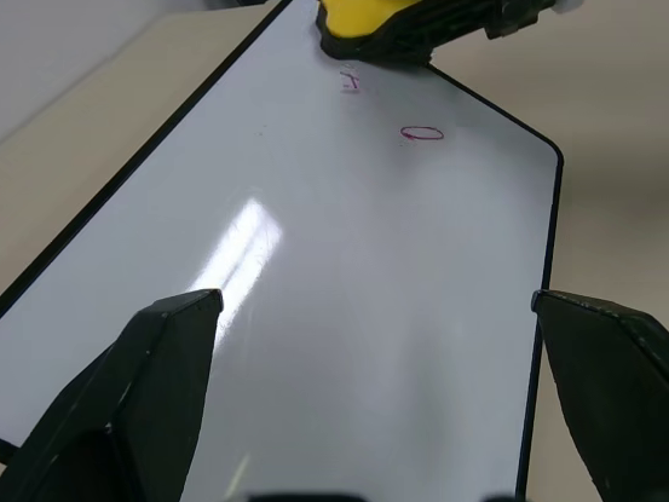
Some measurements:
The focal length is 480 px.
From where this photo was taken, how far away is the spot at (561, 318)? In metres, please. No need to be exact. 0.09 metres or so.
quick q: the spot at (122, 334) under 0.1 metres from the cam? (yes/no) Yes.
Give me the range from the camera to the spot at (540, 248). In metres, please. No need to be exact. It's roughly 0.25 metres from the lens.
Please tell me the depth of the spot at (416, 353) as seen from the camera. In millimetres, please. Estimated at 185 millimetres.
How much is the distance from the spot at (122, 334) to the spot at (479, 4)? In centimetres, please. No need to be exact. Close to 22 centimetres.
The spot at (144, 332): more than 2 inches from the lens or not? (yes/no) Yes.
